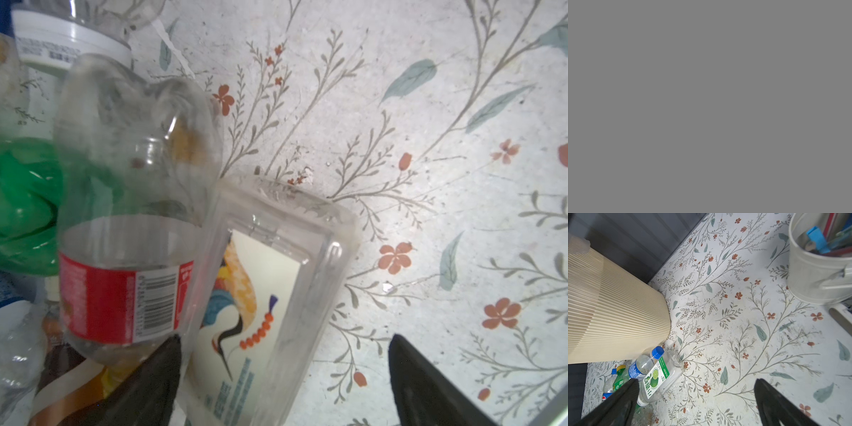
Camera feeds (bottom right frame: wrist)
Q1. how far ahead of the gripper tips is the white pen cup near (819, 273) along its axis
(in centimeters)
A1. 7.5 centimeters

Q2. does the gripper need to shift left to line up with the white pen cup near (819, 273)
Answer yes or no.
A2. no

